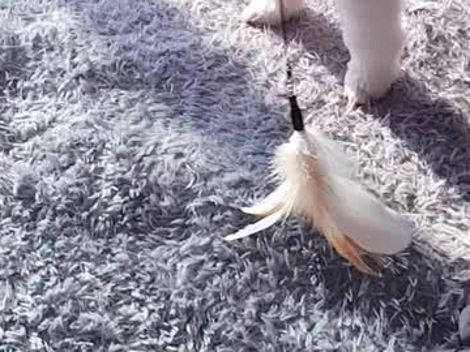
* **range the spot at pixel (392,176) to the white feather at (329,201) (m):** 0.099
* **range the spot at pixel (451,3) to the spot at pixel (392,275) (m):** 0.245
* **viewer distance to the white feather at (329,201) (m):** 0.906
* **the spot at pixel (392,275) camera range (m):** 0.936
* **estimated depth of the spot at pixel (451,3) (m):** 1.098
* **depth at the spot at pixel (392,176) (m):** 0.994
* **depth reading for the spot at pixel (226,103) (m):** 1.052
